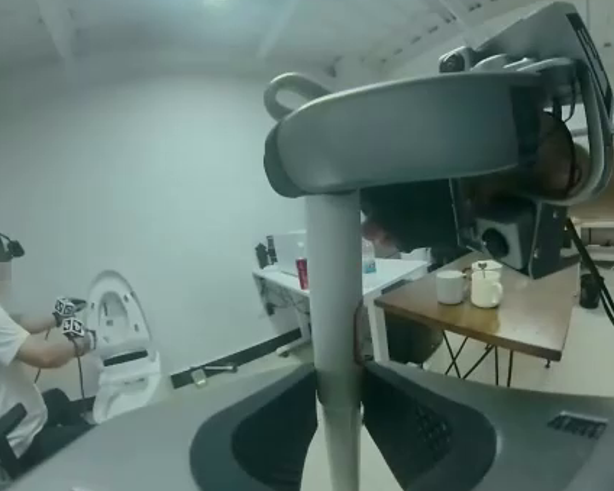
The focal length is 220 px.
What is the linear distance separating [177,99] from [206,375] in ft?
7.111

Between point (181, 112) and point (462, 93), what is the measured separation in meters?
1.994

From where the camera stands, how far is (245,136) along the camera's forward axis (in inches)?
66.92

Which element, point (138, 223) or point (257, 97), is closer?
point (138, 223)

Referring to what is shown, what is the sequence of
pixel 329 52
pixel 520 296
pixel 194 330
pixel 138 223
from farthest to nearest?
1. pixel 329 52
2. pixel 194 330
3. pixel 138 223
4. pixel 520 296

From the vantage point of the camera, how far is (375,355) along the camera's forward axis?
103.6cm

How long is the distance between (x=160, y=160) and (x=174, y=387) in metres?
1.702

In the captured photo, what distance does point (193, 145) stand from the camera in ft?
4.995

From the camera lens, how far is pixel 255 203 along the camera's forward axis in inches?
69.01

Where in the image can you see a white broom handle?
[333,322]

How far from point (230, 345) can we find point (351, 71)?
303.3 cm

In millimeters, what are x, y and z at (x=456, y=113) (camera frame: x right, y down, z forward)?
(52, -48, 60)

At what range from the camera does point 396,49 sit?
194.6 centimetres

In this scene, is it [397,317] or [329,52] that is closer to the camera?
[397,317]

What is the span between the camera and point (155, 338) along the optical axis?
140.4 centimetres

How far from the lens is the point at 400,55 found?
77.87 inches

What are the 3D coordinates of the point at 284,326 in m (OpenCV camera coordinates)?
(-0.209, 0.718, 1.881)

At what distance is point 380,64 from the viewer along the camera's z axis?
7.284 feet
